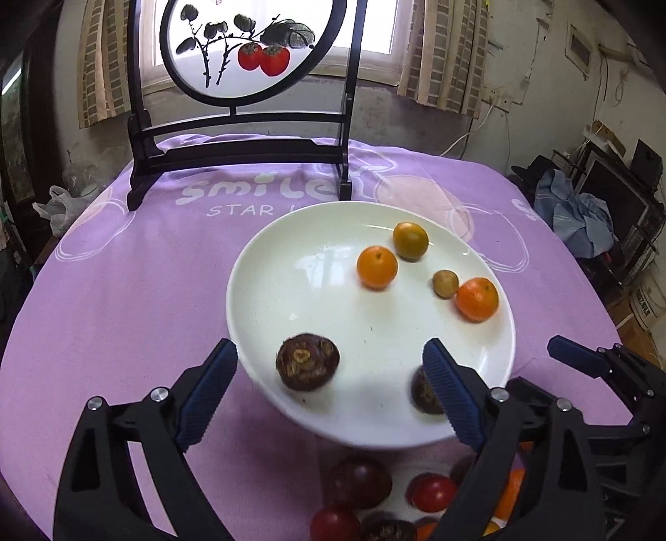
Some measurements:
- estimated depth of the point at (341, 312): 0.218m
- depth at the point at (361, 137): 0.934m
- viewer distance to the point at (308, 378): 0.152m
- the point at (150, 288) distance to camera: 0.212m
- the point at (405, 179) or the point at (231, 445) farther away: the point at (405, 179)
- range to the point at (260, 265): 0.225m
